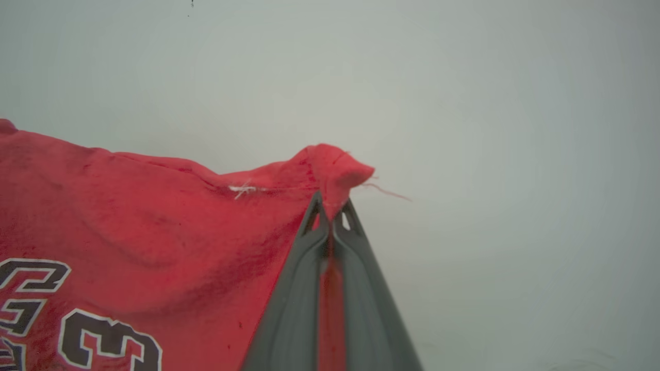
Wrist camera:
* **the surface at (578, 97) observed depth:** 26 centimetres
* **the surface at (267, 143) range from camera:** 38 centimetres
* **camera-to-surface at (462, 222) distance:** 33 centimetres
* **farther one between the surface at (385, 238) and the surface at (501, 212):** the surface at (385, 238)
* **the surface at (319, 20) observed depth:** 35 centimetres
